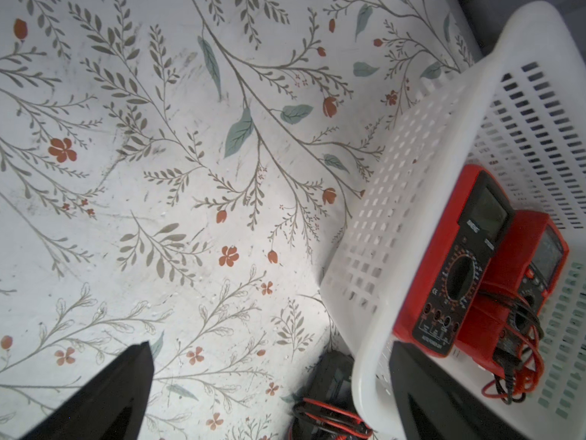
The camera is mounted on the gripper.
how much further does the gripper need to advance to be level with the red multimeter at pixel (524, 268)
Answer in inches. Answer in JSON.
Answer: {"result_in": 6.2}
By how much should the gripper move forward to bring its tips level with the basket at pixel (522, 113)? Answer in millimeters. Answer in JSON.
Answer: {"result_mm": 164}
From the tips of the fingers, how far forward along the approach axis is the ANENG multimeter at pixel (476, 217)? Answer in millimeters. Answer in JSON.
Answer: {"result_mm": 170}
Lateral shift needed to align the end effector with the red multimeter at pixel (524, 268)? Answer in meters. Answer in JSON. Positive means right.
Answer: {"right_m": 0.278}
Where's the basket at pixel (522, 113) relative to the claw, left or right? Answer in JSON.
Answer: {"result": "right"}
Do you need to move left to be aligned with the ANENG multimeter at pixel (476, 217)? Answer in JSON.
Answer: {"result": false}
